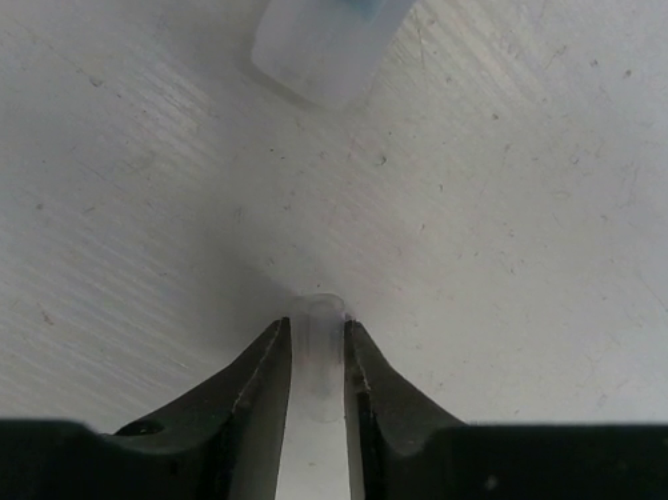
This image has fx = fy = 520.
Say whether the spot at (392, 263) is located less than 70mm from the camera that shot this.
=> no
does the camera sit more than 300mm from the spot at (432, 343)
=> no
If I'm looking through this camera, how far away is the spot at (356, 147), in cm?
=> 12.2cm
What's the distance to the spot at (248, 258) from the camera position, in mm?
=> 135mm
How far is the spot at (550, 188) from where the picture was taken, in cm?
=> 13.0cm
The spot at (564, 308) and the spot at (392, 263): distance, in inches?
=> 2.1in
